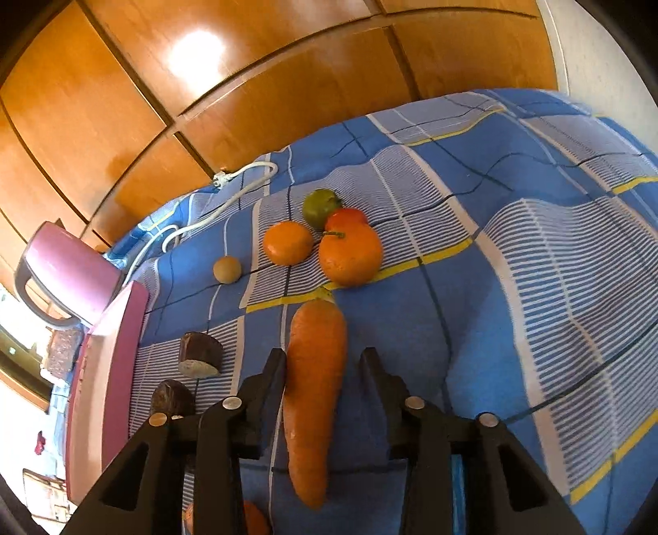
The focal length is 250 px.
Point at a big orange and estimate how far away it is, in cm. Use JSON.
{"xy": [350, 251], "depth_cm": 13.7}
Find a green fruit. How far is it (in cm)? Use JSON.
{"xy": [320, 203], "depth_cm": 18.7}
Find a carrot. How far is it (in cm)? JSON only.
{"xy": [318, 329], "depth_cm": 11.8}
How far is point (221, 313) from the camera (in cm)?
20.0
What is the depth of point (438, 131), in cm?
22.6
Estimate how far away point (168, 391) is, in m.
0.142
